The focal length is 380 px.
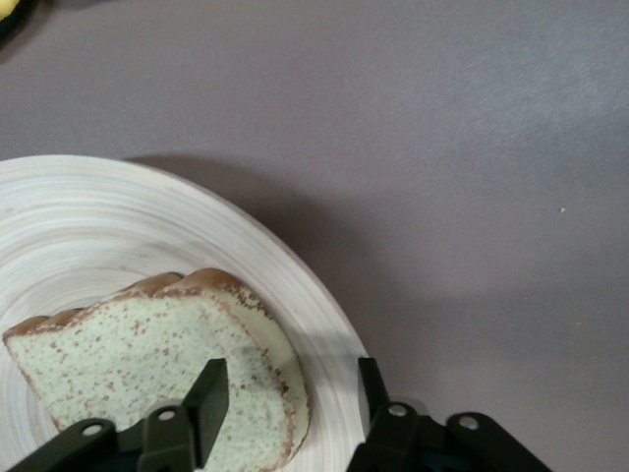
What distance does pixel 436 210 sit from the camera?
0.593 feet

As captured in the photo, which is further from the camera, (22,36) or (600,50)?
(22,36)

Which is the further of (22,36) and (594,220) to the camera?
(22,36)

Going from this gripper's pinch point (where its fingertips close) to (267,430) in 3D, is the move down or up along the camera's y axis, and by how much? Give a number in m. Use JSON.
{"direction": "down", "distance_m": 0.030}

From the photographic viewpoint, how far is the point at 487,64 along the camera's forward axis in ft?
0.545

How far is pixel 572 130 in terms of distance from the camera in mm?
166

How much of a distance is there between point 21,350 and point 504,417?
249 millimetres

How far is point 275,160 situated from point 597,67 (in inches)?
5.76

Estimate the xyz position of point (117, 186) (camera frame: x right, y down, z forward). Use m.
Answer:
(-0.087, -0.022, 0.164)

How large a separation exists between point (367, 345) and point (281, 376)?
0.170ft

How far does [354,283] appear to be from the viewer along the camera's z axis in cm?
19.3

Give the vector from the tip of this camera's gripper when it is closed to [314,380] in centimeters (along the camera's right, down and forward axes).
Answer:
(1.0, 0.6, 1.1)

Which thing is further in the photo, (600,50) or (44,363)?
(44,363)

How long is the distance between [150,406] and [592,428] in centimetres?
21.9

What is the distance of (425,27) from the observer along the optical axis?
167 millimetres

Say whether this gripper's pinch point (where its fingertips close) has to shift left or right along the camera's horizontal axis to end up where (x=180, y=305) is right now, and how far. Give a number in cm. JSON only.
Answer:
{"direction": "left", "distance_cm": 5.0}

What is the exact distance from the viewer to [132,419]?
0.188 meters

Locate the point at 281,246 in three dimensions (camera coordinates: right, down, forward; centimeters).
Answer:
(-1.5, 0.4, 15.7)

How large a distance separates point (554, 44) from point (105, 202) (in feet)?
0.684

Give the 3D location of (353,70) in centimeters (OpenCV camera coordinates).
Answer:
(1.7, -7.7, 17.5)

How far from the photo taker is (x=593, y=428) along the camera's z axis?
189 mm

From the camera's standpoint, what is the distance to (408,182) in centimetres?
18.0

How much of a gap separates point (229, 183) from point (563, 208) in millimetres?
159

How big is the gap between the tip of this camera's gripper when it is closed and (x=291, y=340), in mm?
16

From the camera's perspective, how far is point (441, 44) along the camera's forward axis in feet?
0.549
